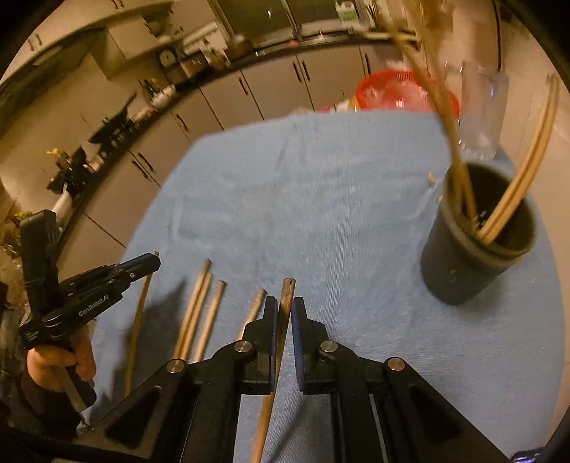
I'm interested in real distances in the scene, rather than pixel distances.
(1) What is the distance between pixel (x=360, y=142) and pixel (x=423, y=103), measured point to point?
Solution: around 33.0 centimeters
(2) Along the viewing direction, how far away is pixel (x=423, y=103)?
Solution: around 38.3 centimeters
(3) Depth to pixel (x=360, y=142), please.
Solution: around 29.6 centimeters
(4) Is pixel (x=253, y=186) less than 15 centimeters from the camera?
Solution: no
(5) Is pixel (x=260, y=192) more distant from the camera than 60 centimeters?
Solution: no
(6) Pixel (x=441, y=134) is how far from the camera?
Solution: around 25.9 centimeters
